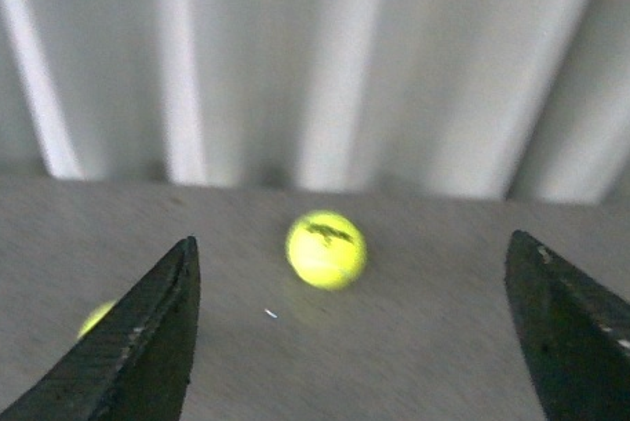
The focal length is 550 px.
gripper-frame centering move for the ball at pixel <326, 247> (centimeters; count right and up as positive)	[2.2, -26.6]
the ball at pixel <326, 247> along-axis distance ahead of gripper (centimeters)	30.7
